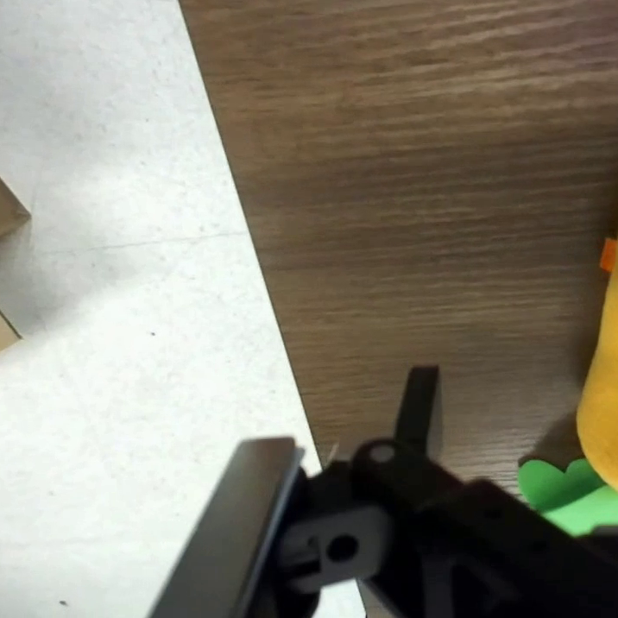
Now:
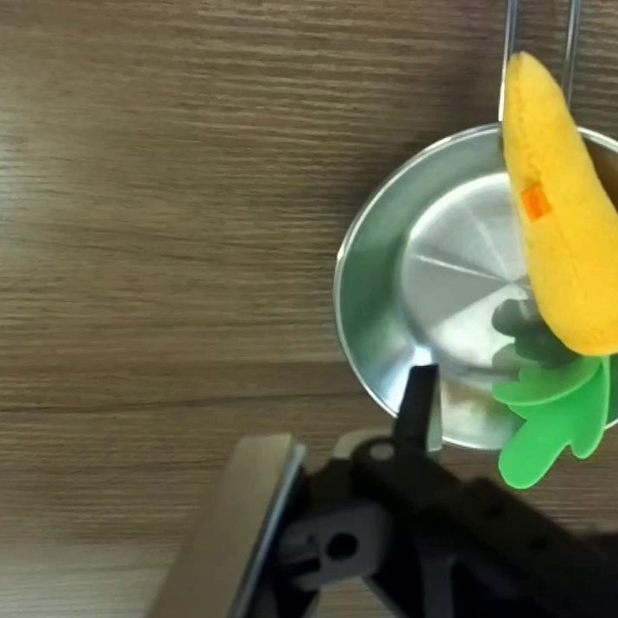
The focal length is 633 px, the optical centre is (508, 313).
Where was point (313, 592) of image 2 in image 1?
on the gripper
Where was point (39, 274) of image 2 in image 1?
out of view
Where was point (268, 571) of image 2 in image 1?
on the gripper
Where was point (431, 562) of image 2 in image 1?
on the gripper
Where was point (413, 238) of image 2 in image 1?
out of view
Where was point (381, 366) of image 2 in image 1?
out of view
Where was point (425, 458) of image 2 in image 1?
on the gripper
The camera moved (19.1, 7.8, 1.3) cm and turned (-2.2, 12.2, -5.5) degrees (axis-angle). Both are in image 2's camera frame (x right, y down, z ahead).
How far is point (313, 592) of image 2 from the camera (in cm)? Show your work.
Match in image 1: it moves with the camera, so can't triangulate
Depth by eye ~ 11.0 cm
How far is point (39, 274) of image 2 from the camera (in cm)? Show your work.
Match in image 1: out of view, so can't triangulate
Depth by eye ~ 24.7 cm
